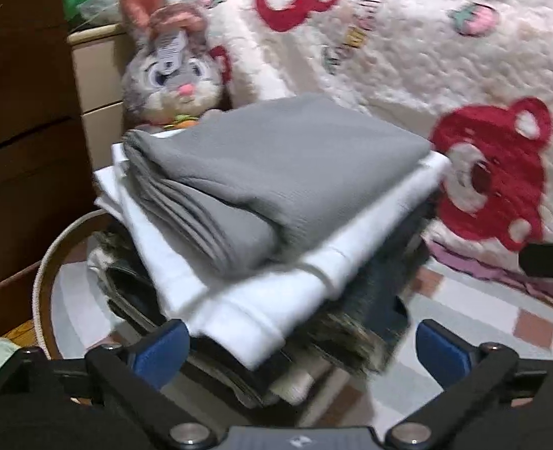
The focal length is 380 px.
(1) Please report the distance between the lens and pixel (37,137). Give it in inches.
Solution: 17.2 inches
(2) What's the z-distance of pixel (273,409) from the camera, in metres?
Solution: 0.342 metres
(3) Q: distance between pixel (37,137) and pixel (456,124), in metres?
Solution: 0.604 metres
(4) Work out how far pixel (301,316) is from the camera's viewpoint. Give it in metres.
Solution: 0.229 metres
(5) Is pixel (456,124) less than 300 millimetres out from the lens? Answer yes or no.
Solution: No
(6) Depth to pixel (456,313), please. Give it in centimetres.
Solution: 50.6 centimetres
